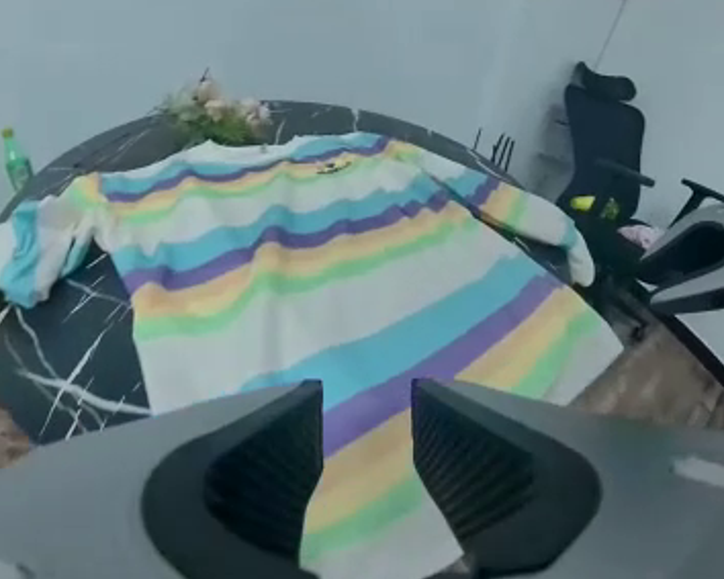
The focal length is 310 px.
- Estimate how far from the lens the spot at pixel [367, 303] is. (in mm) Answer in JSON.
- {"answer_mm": 255}
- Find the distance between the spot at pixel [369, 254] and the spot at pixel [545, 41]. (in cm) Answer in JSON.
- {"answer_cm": 147}
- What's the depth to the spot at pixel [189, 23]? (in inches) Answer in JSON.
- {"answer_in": 24}
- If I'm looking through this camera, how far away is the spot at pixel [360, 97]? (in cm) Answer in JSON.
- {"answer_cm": 98}
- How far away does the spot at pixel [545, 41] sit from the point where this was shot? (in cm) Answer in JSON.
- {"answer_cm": 97}
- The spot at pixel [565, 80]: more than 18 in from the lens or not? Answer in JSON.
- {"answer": true}
